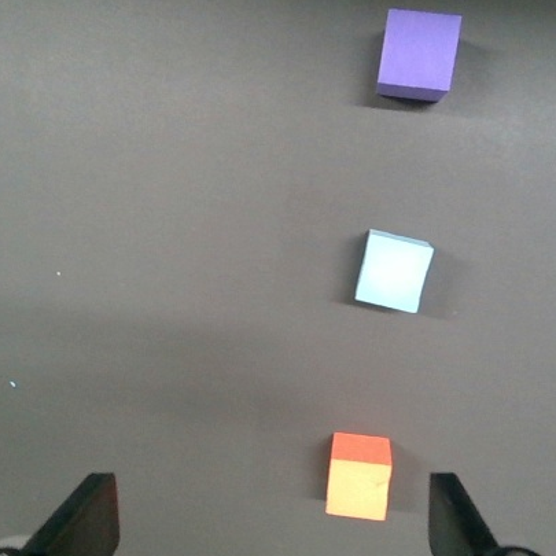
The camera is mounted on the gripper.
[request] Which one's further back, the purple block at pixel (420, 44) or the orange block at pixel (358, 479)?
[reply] Comparing how far the purple block at pixel (420, 44) and the orange block at pixel (358, 479) are from the camera, the farther is the orange block.
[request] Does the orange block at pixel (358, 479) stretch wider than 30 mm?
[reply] Yes
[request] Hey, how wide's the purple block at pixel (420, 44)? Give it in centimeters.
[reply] The true width of the purple block at pixel (420, 44) is 6.1 cm.
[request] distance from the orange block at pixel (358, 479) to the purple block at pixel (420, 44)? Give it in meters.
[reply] From the orange block at pixel (358, 479) to the purple block at pixel (420, 44) it is 0.405 m.
